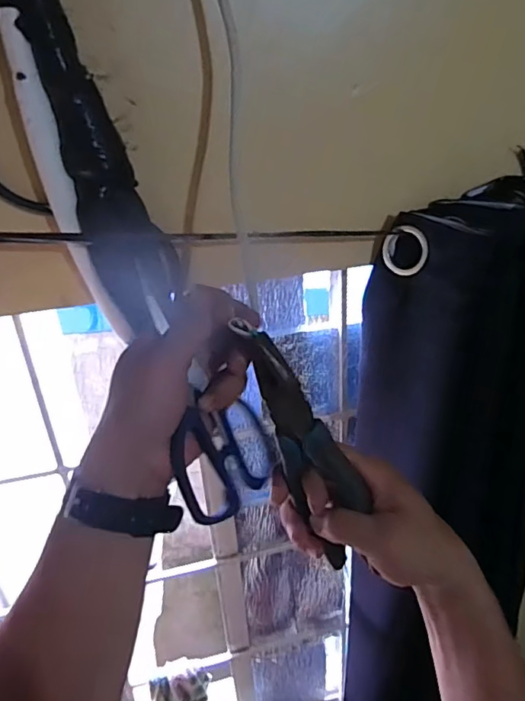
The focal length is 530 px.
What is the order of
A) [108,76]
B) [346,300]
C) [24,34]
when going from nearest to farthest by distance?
[24,34] → [108,76] → [346,300]

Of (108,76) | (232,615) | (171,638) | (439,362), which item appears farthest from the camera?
(171,638)

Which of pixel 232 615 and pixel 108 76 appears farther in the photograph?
pixel 232 615

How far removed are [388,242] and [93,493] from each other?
398mm

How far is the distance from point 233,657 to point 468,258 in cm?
81.5

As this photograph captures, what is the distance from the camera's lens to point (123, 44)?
46.7cm

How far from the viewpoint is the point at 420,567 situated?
34.8 cm

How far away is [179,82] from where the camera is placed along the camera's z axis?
48.9 centimetres

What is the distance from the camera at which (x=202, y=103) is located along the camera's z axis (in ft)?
1.639

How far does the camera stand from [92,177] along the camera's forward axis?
46.0 cm

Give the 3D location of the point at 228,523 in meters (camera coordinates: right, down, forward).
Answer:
(-0.053, 0.273, 0.834)

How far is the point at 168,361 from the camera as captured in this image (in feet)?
1.098

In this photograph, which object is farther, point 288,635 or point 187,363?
point 288,635

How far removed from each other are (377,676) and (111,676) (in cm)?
67.3

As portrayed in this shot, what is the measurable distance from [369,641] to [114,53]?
0.886 meters

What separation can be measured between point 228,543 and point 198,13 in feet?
2.309

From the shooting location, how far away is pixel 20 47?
1.371ft

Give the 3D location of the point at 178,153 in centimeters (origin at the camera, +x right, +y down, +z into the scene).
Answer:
(-8.0, -18.9, 51.4)

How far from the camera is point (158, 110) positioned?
19.51 inches

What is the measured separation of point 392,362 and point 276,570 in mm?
477

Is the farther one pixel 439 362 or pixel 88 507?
pixel 439 362

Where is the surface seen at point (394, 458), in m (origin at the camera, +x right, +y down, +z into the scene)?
(0.159, 0.130, 0.626)

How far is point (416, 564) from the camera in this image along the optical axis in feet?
1.143
